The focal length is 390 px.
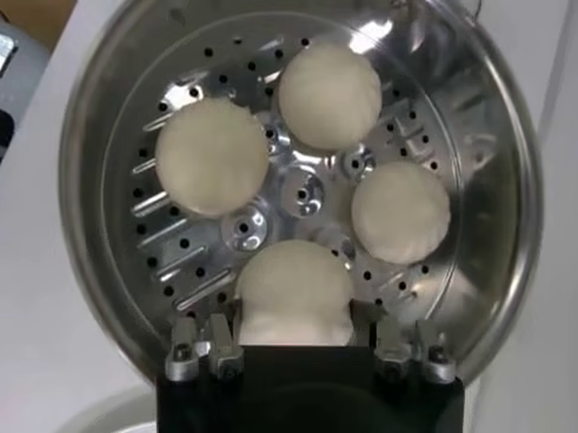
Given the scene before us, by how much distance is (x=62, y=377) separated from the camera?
367 millimetres

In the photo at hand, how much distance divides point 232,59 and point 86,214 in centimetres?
15.8

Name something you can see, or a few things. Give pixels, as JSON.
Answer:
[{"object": "steamed baozi", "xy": [293, 295]}]

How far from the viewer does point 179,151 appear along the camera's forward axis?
239mm

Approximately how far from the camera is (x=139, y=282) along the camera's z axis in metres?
0.25

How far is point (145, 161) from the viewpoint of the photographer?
10.37 inches

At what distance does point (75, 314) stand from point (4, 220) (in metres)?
0.11

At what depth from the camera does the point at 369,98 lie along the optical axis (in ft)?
0.89

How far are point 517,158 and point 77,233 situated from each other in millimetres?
282

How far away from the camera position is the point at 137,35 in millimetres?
223

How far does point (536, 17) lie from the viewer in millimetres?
572

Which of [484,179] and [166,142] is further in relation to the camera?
[484,179]

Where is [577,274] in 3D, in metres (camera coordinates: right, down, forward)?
(0.397, 0.080, 0.543)

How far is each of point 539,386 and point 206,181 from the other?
523 millimetres

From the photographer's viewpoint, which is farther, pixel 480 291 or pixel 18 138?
pixel 18 138

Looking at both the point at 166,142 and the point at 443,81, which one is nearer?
the point at 166,142

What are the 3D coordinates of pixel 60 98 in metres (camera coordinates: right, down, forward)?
(-0.233, -0.121, 0.391)

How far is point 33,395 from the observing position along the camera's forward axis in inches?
14.11
